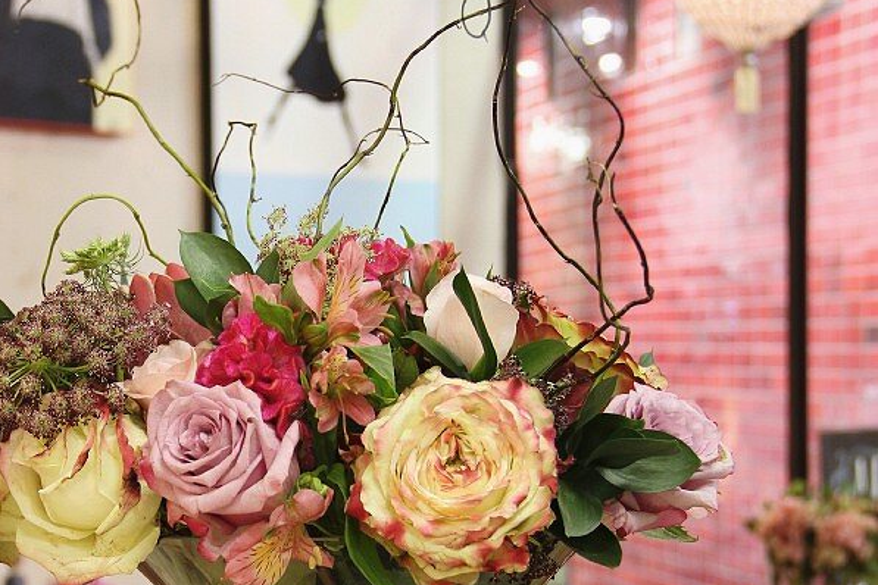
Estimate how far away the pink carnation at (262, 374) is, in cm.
85.2
